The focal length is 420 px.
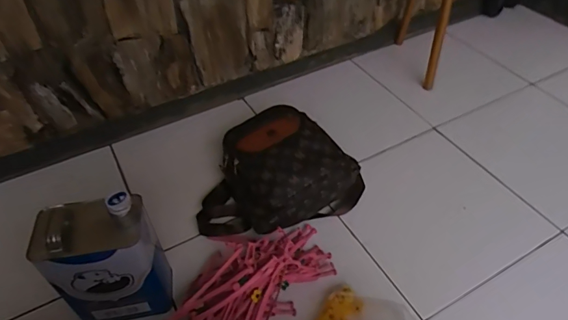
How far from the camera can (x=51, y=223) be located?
665 mm

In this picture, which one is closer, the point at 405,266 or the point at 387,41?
the point at 405,266

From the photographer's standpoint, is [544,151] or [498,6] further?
[498,6]

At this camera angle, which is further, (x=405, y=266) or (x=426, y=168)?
(x=426, y=168)

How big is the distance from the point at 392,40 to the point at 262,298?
0.979 metres

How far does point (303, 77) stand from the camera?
4.133 feet

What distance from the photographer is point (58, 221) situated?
0.667 metres

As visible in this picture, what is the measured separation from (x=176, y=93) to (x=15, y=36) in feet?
1.244

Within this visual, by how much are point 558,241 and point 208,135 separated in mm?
870

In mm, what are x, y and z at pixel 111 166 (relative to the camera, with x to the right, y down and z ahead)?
(-455, 16, 1102)

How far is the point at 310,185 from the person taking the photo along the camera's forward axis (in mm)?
858

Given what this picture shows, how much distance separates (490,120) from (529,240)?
440 millimetres

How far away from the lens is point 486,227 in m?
0.901

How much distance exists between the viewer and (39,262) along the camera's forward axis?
2.016 feet

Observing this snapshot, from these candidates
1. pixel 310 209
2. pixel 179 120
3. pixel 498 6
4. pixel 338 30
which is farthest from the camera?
pixel 498 6

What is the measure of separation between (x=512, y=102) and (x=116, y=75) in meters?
1.067

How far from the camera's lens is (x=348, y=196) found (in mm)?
940

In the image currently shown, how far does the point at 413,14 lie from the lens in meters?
1.346

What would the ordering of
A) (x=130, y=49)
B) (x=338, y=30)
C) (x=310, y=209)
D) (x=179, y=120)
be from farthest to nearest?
(x=338, y=30), (x=179, y=120), (x=130, y=49), (x=310, y=209)

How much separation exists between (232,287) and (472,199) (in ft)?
1.875

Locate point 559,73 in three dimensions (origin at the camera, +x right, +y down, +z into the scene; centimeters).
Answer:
(84.8, -26.5, 128.5)

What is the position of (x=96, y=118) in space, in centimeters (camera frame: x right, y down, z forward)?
(-46.5, -10.2, 103.7)

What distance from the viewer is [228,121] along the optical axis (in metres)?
1.202
